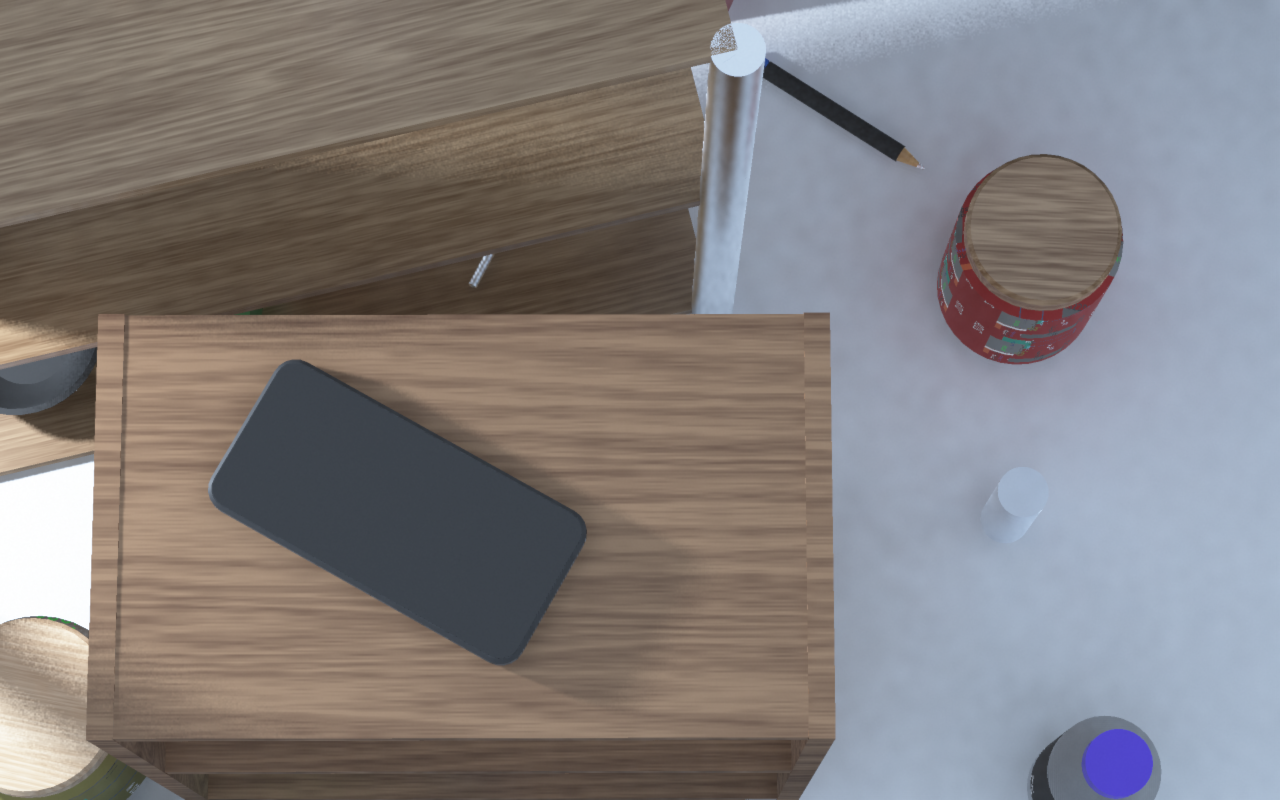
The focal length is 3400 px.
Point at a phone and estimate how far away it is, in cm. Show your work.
Location: (398, 512)
Edge pixels: (243, 424), (552, 598)
Apparent size = sqrt((552 - 243)^2 + (598 - 424)^2) = 355 px
Physical size ≈ 14.2 cm
Depth = focal length * physical size / apparent size = 3400 * 14.2 / 355 = 136.0 cm
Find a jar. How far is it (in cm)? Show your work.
Location: (1029, 258)
Edge pixels: (956, 222), (1102, 295)
Apparent size = sqrt((1102 - 956)^2 + (295 - 222)^2) = 163 px
Physical size ≈ 7.6 cm
Depth = focal length * physical size / apparent size = 3400 * 7.6 / 163 = 158.5 cm
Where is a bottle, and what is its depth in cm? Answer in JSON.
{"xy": [1097, 764], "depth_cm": 150.6}
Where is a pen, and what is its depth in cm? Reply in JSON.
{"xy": [838, 114], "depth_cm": 169.8}
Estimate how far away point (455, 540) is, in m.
1.341
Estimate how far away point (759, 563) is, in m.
1.348
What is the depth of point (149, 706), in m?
1.336
